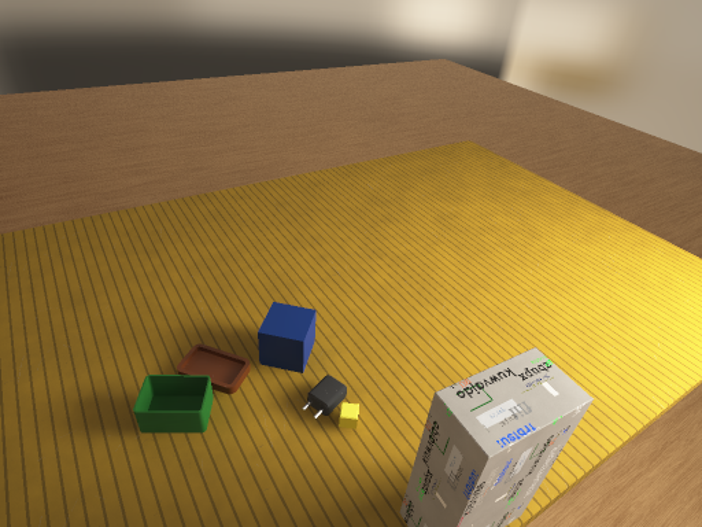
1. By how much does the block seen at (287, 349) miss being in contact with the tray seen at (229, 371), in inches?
0.6
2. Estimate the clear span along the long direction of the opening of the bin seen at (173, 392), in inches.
3.0
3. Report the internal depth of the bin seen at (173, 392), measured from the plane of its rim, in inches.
1.5
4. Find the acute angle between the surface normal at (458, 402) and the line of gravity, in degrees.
0
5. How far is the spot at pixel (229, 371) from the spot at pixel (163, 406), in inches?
3.6
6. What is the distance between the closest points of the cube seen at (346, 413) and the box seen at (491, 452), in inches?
4.3
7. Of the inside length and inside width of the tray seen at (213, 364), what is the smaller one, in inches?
1.7
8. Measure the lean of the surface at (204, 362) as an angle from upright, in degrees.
90
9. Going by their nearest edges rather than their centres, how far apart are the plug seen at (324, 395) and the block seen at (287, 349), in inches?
1.4
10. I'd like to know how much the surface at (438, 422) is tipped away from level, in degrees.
90
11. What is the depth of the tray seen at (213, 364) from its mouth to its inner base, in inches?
0.3
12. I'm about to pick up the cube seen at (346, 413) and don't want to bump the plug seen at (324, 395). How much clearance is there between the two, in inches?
0.3
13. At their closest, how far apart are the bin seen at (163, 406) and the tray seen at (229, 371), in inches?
0.4
